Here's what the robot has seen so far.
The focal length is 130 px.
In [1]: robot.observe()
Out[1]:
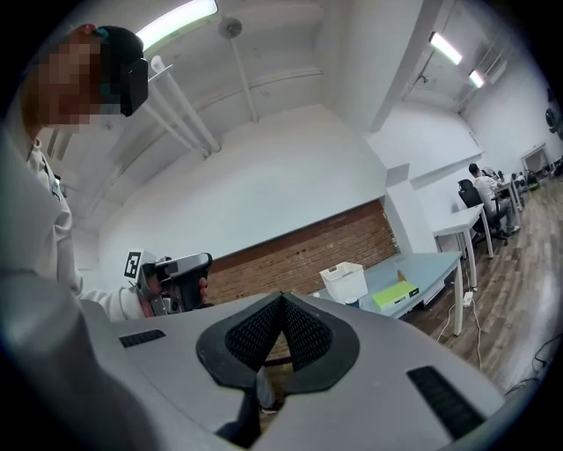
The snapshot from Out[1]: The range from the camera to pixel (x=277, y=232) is 1.31 meters.
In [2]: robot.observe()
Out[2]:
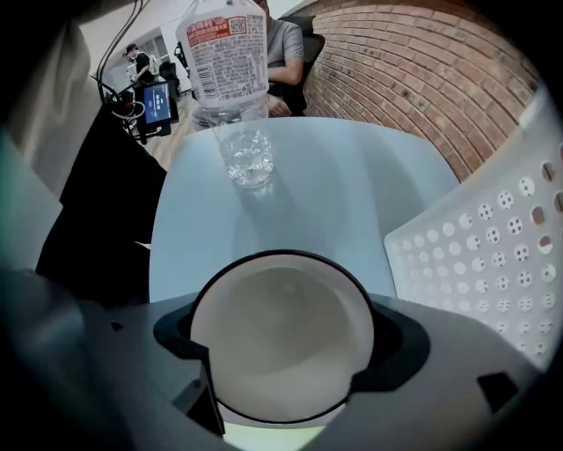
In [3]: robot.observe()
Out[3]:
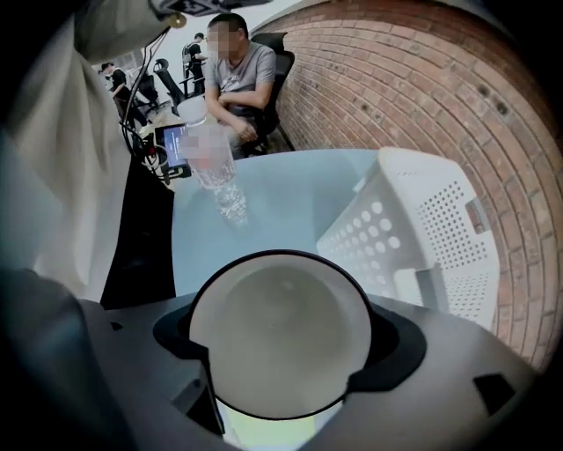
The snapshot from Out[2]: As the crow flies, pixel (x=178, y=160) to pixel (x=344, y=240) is 0.32 meters.
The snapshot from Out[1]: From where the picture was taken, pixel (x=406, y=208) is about 1.21 meters away.
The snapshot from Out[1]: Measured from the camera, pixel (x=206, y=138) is 1.33 meters away.
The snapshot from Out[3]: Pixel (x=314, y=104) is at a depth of 0.81 meters.
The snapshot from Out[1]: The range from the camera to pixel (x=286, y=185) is 1.42 meters.
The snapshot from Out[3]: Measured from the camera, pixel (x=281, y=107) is 1.43 meters away.
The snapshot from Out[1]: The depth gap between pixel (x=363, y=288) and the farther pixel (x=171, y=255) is 0.53 meters.
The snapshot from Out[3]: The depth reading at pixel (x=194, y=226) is 0.28 meters.
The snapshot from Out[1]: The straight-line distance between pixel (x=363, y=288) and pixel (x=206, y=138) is 2.19 meters.
